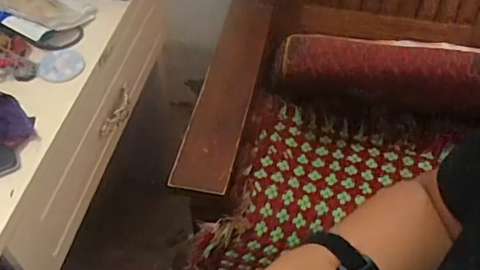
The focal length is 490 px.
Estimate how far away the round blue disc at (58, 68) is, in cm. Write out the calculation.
Opposite edges: (36, 71), (85, 62)
Actual size ≈ 6.8 cm
Size in pixels = sqrt((85 - 36)^2 + (71 - 62)^2) = 50 px
Depth = focal length * actual size / size in pixels = 490 * 6.8 / 50 = 66.6 cm
